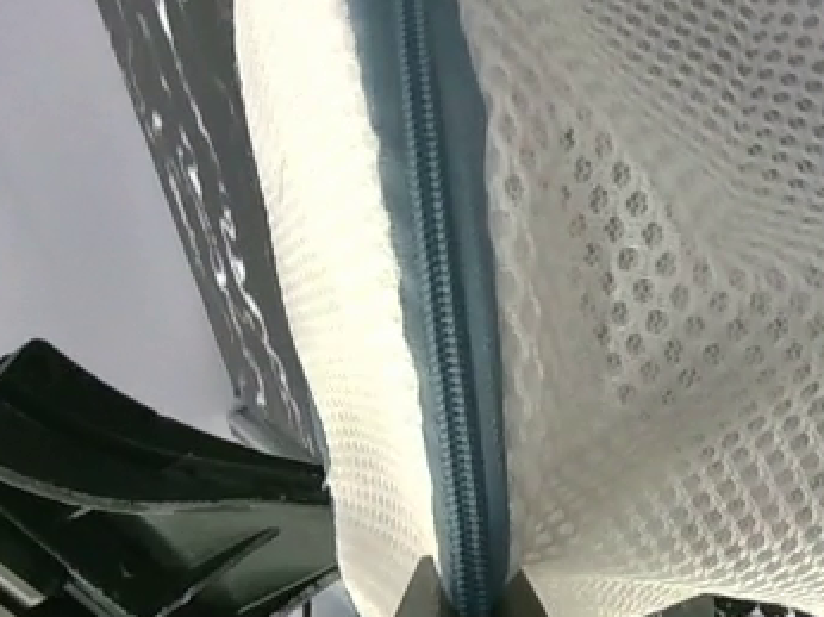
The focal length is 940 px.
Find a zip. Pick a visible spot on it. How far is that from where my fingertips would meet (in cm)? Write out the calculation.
Where the fingertips would meet: pixel (477, 570), depth ≈ 14.9 cm
Zip: pixel (439, 272), depth ≈ 10.7 cm
Ahead = object depth - fingertip depth = 10.7 - 14.9 = -4.2 cm
Right of the fingertips ≈ -0.4 cm
Down from the fingertips ≈ -3.9 cm
Straight-line distance = sqrt(ahead^2 + right^2 + down^2) = sqrt((-4.2)^2 + (-0.4)^2 + (-3.9)^2) = 5.7 cm
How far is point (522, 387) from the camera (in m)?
0.114
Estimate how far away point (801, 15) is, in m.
0.135
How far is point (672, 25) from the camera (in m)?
0.131
